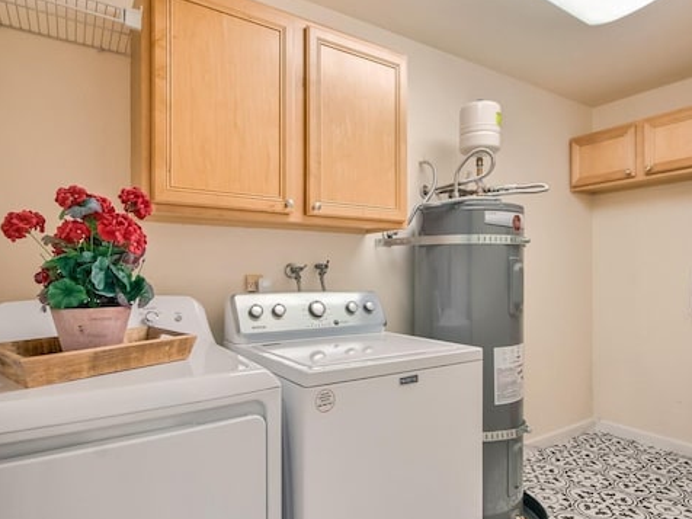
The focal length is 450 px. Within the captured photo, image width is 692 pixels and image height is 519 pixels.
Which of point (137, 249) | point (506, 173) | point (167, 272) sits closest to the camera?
point (137, 249)

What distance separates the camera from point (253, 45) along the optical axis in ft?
5.35

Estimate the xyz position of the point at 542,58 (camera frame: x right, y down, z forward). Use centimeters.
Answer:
(118, -120, 273)

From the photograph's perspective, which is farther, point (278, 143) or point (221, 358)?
point (278, 143)

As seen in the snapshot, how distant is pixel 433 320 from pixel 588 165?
6.58 ft

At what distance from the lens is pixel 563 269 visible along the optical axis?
10.8 ft

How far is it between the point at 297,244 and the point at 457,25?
1440 millimetres

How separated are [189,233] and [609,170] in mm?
2824

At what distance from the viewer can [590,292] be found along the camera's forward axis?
349 centimetres

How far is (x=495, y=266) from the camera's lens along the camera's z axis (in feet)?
6.66

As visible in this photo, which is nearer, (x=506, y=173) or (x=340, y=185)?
(x=340, y=185)

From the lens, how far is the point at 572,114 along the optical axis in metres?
3.39

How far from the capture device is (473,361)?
1584mm

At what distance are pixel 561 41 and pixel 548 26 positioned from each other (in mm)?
200

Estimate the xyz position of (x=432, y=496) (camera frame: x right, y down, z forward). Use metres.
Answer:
(0.28, 0.78, 1.45)

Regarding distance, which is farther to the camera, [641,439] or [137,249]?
[641,439]

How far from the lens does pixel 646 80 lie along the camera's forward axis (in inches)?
120

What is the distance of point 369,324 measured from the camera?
6.41 ft

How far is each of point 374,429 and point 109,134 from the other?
4.72 ft

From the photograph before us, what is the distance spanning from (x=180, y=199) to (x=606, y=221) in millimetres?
3194

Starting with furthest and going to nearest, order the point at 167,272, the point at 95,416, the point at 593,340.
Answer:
1. the point at 593,340
2. the point at 167,272
3. the point at 95,416

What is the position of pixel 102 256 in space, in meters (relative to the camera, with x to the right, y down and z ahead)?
(-0.58, -0.01, 1.07)

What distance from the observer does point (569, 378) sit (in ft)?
10.8
